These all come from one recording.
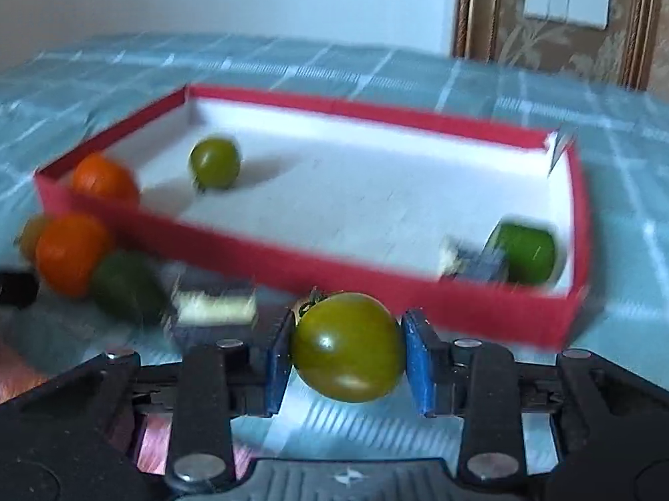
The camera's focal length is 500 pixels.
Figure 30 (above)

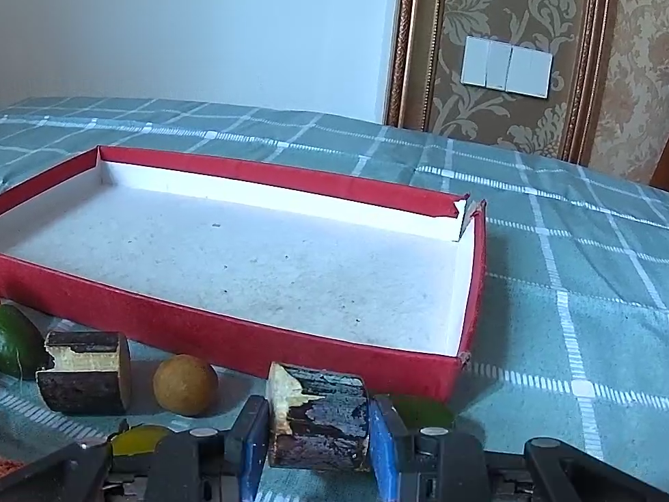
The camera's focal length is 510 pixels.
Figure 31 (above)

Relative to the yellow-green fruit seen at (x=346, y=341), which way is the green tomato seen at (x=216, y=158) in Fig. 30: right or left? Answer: left
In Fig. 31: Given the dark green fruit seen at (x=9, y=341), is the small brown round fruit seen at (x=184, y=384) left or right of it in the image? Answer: right
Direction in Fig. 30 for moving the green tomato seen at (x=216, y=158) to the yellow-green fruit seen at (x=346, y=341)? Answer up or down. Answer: down
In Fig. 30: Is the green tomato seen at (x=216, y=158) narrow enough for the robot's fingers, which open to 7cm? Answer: yep
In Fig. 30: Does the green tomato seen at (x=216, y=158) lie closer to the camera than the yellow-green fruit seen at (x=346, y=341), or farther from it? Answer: farther
